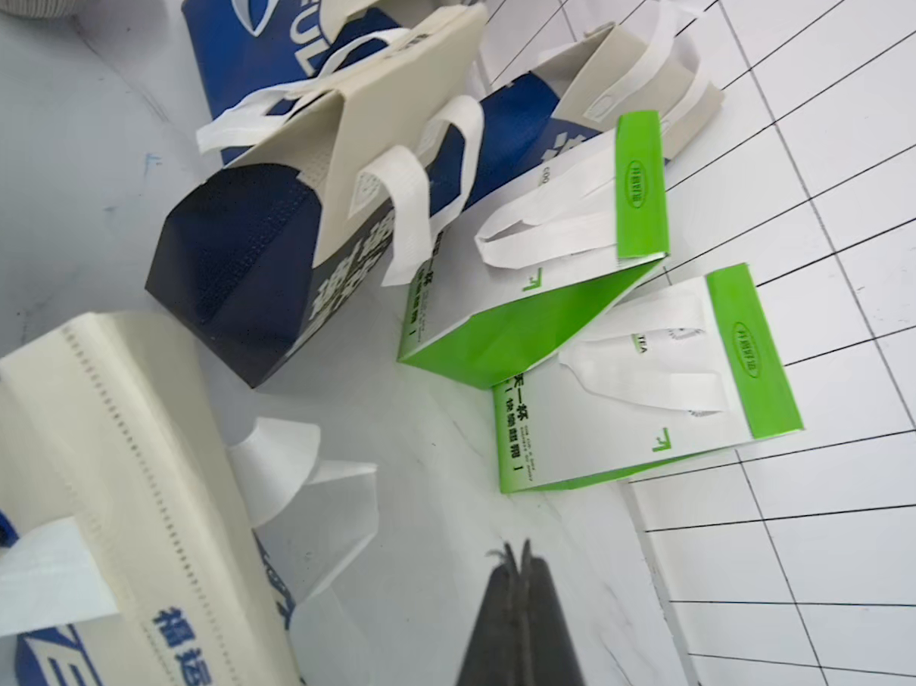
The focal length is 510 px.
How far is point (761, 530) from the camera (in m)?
0.526
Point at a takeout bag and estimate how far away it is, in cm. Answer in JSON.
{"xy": [545, 253], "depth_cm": 34.4}
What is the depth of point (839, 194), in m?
0.458
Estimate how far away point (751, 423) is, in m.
0.347
